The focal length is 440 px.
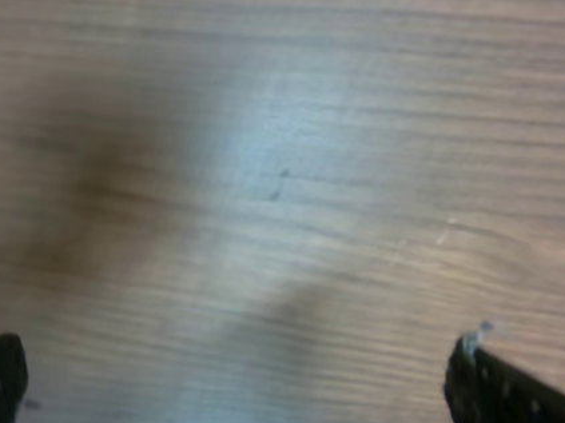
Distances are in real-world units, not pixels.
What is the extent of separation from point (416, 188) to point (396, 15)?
59 millimetres

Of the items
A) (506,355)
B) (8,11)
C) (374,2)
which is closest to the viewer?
(8,11)

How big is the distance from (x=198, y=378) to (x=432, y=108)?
0.121 meters

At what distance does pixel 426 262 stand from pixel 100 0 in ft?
0.449

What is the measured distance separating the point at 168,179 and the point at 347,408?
0.332 feet

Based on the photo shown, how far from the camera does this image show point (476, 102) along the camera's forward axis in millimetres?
158

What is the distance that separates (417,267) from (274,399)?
6.8cm

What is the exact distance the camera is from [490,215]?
16.3cm

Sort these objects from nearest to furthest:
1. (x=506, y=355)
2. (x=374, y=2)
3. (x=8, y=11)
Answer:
(x=8, y=11) → (x=374, y=2) → (x=506, y=355)

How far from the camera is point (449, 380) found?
100 mm

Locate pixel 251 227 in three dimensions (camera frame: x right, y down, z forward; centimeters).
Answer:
(-1.0, 0.5, 14.2)

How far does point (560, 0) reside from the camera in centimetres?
16.2

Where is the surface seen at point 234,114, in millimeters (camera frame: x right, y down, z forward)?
(-16, -31, 137)

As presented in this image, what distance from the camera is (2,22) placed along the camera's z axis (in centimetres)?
11.9

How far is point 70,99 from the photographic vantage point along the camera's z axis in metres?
0.125

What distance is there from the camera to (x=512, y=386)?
78 millimetres

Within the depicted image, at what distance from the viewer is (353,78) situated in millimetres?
146

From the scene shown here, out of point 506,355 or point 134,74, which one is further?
point 506,355

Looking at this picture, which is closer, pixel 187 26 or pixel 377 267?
pixel 187 26

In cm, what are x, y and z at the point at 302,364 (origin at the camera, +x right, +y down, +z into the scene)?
(0.7, 5.3, 15.0)

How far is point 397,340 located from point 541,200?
0.243 feet

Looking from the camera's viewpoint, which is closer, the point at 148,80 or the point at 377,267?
the point at 148,80

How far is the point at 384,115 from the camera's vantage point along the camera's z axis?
0.150m
